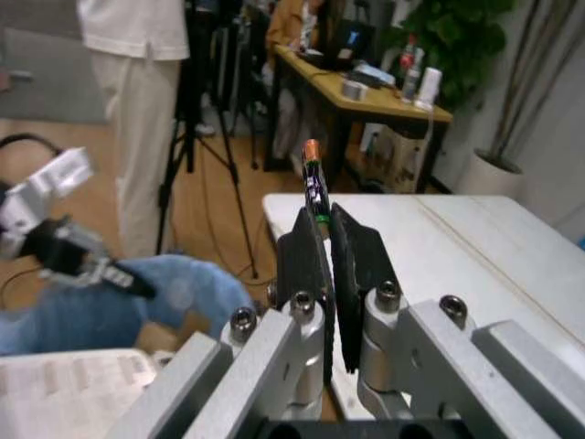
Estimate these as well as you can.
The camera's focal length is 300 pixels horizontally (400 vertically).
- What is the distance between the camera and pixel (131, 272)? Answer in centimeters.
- 33.5 centimeters
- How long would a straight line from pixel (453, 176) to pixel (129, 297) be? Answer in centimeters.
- 302.8 centimeters
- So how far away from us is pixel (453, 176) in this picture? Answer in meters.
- 2.786 meters
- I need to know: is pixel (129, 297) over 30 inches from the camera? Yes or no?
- no
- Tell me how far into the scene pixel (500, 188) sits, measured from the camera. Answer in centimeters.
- 206.0 centimeters
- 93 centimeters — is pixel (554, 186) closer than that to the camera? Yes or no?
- no
